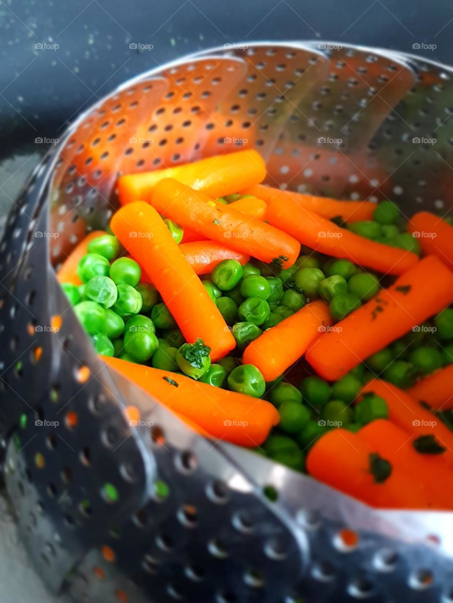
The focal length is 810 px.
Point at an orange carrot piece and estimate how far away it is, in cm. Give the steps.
Position in the image: (205, 403)
Edge pixels: (102, 357), (269, 431)
Size in the image = sqrt((269 - 102)^2 + (431 - 357)^2) = 183 px
Physical size: about 4.2 cm
Depth = focal length * physical size / size in the image = 810 * 4.2 / 183 = 18.6 cm
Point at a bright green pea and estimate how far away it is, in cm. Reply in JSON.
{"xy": [247, 380], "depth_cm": 19.5}
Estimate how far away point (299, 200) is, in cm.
22.9
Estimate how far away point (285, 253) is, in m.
0.219
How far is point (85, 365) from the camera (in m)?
0.150
